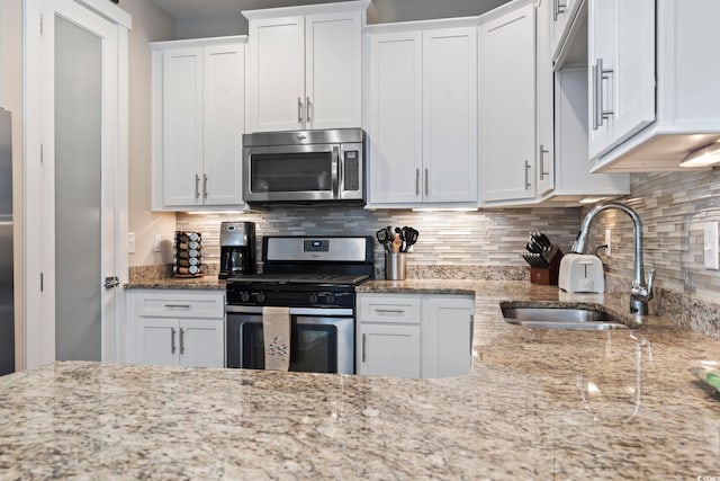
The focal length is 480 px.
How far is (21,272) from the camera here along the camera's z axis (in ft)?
7.61

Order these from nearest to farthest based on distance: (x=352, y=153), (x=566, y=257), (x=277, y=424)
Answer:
(x=277, y=424) → (x=566, y=257) → (x=352, y=153)

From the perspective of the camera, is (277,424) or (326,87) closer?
(277,424)

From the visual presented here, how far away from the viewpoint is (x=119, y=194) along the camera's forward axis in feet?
9.96

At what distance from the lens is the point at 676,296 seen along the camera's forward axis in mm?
1531

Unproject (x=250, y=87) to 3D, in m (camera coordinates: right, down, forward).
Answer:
(-0.73, -1.02, 3.20)

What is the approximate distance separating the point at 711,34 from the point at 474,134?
217 cm

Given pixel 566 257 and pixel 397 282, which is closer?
pixel 566 257

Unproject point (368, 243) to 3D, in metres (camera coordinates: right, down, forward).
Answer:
(0.06, 0.02, 3.30)

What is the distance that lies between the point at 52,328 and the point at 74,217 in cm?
61

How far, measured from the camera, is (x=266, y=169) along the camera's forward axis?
3.11 metres

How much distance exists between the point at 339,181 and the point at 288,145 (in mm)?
410

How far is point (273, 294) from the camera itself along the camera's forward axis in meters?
2.85

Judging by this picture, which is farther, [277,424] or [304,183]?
[304,183]

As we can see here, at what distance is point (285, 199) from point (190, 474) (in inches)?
103

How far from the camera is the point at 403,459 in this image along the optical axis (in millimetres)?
539

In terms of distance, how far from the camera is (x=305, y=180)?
120 inches

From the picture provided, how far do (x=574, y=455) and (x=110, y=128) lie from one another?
10.4ft

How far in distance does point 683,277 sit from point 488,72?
1761 mm

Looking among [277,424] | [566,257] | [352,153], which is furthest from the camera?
[352,153]

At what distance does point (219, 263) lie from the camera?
11.5 ft

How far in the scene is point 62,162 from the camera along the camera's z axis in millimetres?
2604

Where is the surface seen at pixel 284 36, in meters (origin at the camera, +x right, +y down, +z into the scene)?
(-0.49, -1.33, 3.12)
